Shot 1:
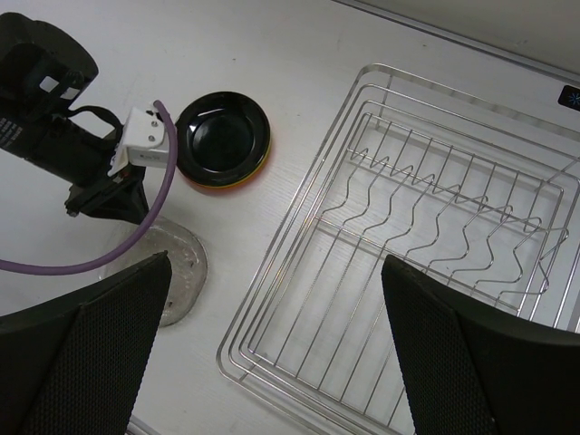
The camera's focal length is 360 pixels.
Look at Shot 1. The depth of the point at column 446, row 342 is 8.8 centimetres.
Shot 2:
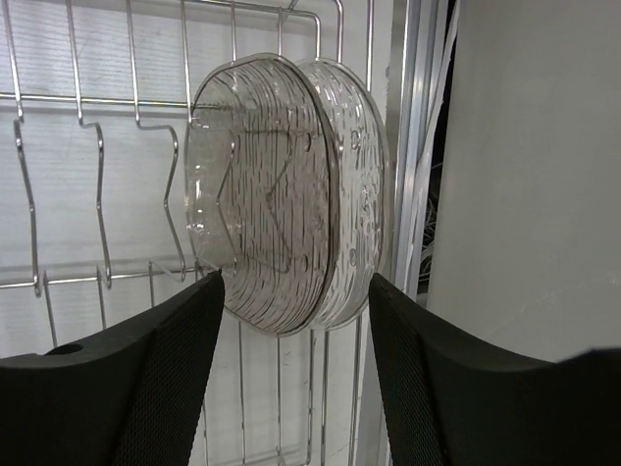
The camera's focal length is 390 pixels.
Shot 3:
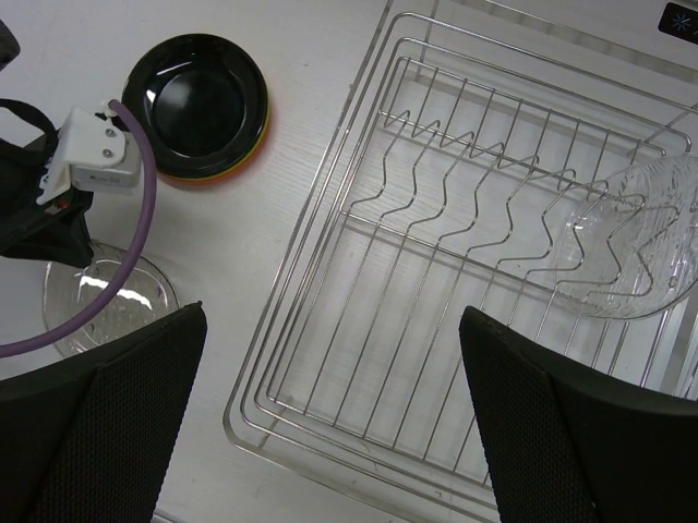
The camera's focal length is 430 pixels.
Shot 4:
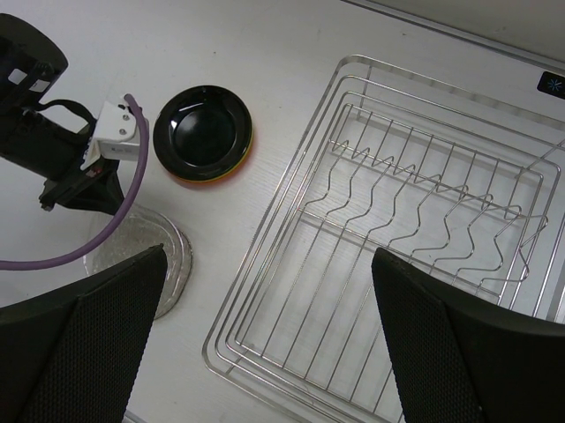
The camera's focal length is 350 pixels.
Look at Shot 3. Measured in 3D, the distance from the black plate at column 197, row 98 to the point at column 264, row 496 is 41.2 centimetres.
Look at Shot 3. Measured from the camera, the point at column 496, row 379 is 11.2 centimetres away.
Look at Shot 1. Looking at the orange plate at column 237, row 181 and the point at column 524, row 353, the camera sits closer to the point at column 524, row 353.
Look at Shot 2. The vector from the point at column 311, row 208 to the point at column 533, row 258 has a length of 21.7 centimetres.
